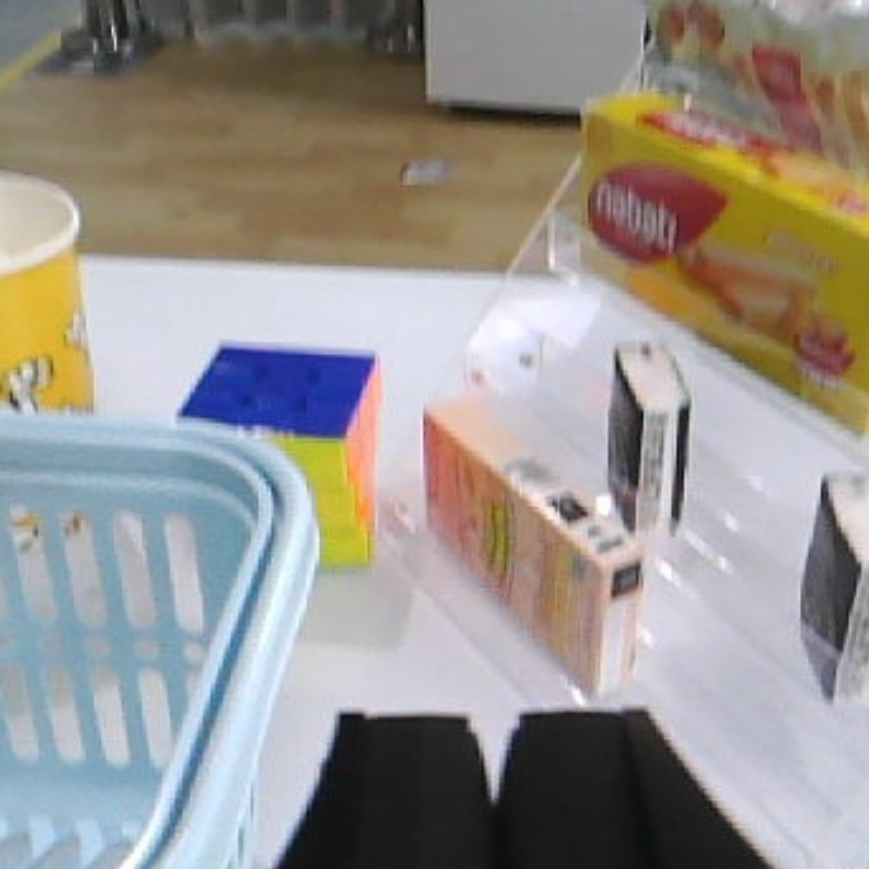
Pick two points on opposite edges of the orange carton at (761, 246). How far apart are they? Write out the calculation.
True span: about 8.9 cm
Opposite edges: (719, 346), (801, 153)
Apparent span = sqrt((801 - 719)^2 + (346 - 153)^2) = 210 px
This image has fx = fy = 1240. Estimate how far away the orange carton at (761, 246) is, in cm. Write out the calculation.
Depth = focal length * true span / apparent span = 1240 * 8.9 / 210 = 52.6 cm
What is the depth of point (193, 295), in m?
0.924
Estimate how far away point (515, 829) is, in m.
0.097
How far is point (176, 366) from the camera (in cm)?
83.7
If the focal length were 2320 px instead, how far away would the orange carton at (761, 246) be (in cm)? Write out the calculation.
Depth = focal length * true span / apparent span = 2320 * 8.9 / 210 = 98.3 cm
